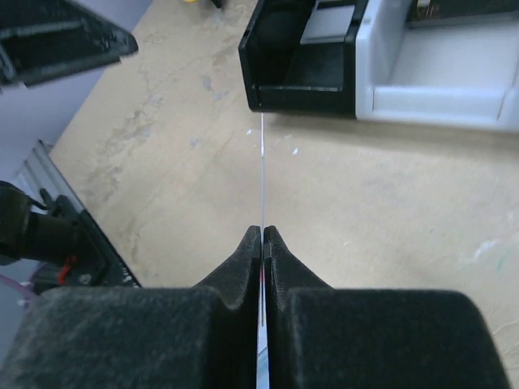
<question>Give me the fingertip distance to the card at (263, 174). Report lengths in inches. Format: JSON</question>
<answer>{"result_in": 7.6}</answer>
